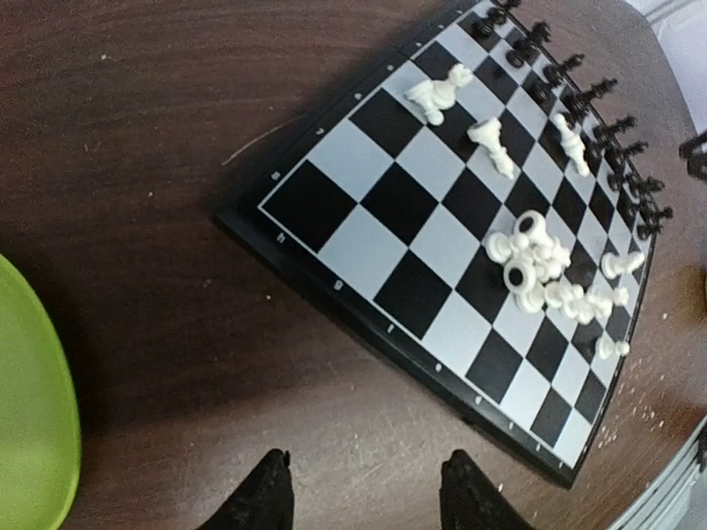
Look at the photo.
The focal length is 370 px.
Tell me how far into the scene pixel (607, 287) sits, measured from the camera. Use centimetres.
23.4 cm
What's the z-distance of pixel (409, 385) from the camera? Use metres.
0.186 m
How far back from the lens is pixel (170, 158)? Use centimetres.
15.5 cm
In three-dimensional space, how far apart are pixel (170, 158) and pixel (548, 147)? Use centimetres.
23.4 cm
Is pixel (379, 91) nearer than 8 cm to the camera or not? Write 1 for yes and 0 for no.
0
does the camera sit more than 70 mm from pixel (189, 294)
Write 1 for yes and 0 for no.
1
